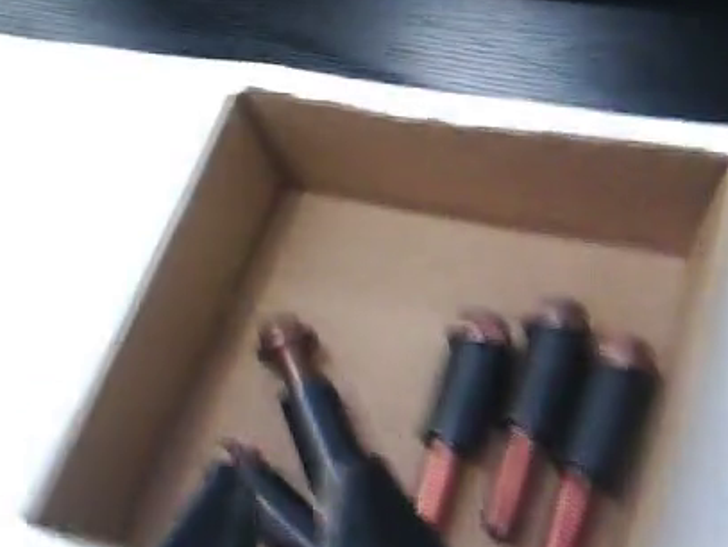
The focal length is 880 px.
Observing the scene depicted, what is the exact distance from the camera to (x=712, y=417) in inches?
10.75

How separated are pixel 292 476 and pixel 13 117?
208mm

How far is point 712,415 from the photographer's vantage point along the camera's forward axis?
10.76 inches

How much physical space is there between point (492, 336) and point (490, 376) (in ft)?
0.045

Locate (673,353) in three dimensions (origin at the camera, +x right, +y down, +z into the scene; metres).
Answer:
(0.098, 0.025, 0.290)

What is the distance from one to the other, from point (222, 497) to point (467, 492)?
6.99 inches

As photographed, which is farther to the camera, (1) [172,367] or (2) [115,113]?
(2) [115,113]

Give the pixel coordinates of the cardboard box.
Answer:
(145, 363)

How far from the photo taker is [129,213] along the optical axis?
0.345 m

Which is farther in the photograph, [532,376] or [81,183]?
[81,183]

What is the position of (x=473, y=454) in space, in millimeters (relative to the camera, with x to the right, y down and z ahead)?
(34, 58, 282)

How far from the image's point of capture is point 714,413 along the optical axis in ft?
0.898

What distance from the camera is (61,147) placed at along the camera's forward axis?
0.363m

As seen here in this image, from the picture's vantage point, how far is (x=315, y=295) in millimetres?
318

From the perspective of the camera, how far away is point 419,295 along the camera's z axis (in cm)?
31.3

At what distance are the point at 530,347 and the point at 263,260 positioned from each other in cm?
10.2

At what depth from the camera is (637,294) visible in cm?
30.4
